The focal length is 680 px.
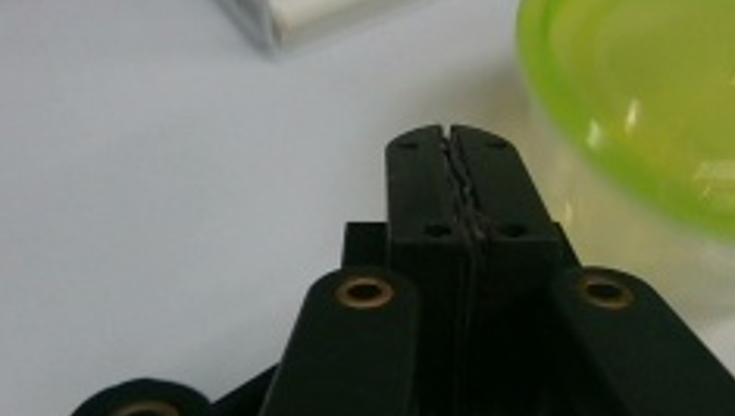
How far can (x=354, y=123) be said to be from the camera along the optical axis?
0.720 feet

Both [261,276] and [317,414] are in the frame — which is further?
[261,276]

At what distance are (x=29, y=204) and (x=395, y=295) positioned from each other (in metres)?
0.160

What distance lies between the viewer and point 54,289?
0.183m

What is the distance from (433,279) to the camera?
3.14 inches

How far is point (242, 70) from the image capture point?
0.232 m

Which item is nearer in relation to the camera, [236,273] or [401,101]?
[236,273]

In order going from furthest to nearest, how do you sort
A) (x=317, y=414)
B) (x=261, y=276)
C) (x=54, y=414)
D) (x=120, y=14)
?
(x=120, y=14) → (x=261, y=276) → (x=54, y=414) → (x=317, y=414)

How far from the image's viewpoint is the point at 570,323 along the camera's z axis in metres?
0.068

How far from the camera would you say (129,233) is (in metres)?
0.193

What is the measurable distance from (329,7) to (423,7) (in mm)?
41

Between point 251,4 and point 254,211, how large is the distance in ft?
0.268

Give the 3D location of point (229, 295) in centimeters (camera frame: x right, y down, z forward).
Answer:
(-3.6, 2.3, 18.3)

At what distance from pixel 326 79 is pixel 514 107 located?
65 mm

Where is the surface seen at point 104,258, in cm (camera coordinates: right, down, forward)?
(-7.2, 1.4, 18.8)

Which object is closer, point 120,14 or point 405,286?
point 405,286

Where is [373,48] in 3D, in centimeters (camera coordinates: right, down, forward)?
(0.2, -5.8, 24.1)

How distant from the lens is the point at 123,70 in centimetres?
23.0

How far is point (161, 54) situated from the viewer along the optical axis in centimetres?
23.5

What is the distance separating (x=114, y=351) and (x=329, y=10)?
13.2cm

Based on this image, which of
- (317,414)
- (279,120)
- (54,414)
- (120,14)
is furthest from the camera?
(120,14)

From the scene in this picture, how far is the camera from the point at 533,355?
3.18 inches
